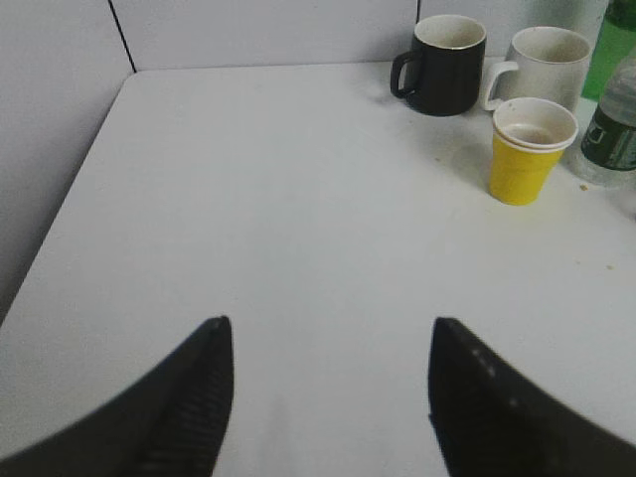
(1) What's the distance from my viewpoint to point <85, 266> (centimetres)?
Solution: I'd say 44.8 centimetres.
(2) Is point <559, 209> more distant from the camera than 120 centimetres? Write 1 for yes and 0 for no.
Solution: 0
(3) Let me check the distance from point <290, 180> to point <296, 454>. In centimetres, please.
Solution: Around 27.7 centimetres, point to point.
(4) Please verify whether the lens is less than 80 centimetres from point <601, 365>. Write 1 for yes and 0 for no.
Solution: 1
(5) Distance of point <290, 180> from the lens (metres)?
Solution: That's 0.520 metres.
